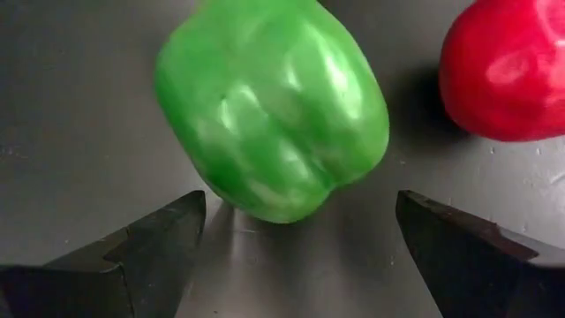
Prompt: If a gripper meant to grasp the leftmost of the glossy red tomato located at <503, 53> or the green pepper located at <269, 96> in the image slipped onto the other one, which did it end up grasping? Format: JSON
Response: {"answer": "the glossy red tomato"}

Prompt: Tap the green pepper located at <269, 96> on its right side, camera view. Does the green pepper located at <269, 96> end up farther or closer, relative to the glossy red tomato located at <503, 53>? Format: JSON
Response: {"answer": "farther"}

